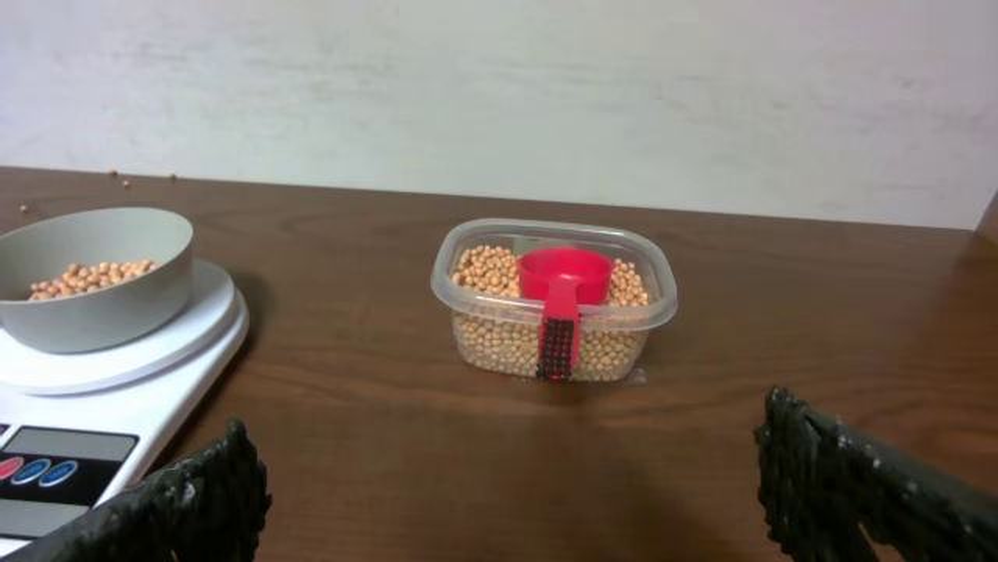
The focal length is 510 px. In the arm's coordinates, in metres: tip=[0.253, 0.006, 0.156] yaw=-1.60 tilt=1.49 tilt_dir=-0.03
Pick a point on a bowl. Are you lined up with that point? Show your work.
Bowl: at (91, 320)
Spot straight below the gripper: below the image
Gap right in the image ≈ -0.220 m
Gap up in the image ≈ 0.164 m
Image right, in the arm's axes = (cos(yaw), sin(yaw)) = (cos(-1.60), sin(-1.60)) = (-0.029, -1.000)
Image up, in the arm's axes = (-sin(yaw), cos(yaw)) = (1.000, -0.029)
Move = gap right × image right + gap up × image up = -0.220 × (-0.029, -1.000) + 0.164 × (1.000, -0.029) = (0.170, 0.215) m
Target = tip + move = (0.253, 0.006) + (0.170, 0.215) = (0.423, 0.221) m
Distance to move = √(0.170² + 0.215²) = 0.274 m
Lined up (within 0.02 m)? 0.274 ≥ 0.02, so no
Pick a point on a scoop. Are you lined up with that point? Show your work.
Scoop: at (569, 283)
Spot straight below the gripper: below the image
Gap right in the image ≈ 0.051 m
Gap up in the image ≈ 0.215 m
Image right, in the arm's axes = (cos(yaw), sin(yaw)) = (cos(-1.60), sin(-1.60)) = (-0.029, -1.000)
Image up, in the arm's axes = (-sin(yaw), cos(yaw)) = (1.000, -0.029)
Move = gap right × image right + gap up × image up = 0.051 × (-0.029, -1.000) + 0.215 × (1.000, -0.029) = (0.214, -0.057) m
Target = tip + move = (0.253, 0.006) + (0.214, -0.057) = (0.467, -0.051) m
Distance to move = √(0.214² + (-0.057)²) = 0.221 m
Lined up (within 0.02 m)? 0.221 ≥ 0.02, so no
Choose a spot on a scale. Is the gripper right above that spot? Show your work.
Scale: at (99, 405)
Spot straight below the gripper: below the image
Gap right in the image ≈ -0.216 m
Gap up in the image ≈ 0.144 m
Image right, in the arm's axes = (cos(yaw), sin(yaw)) = (cos(-1.60), sin(-1.60)) = (-0.029, -1.000)
Image up, in the arm's axes = (-sin(yaw), cos(yaw)) = (1.000, -0.029)
Move = gap right × image right + gap up × image up = -0.216 × (-0.029, -1.000) + 0.144 × (1.000, -0.029) = (0.150, 0.212) m
Target = tip + move = (0.253, 0.006) + (0.150, 0.212) = (0.403, 0.218) m
Distance to move = √(0.150² + 0.212²) = 0.260 m
Lined up (within 0.02 m)? 0.260 ≥ 0.02, so no
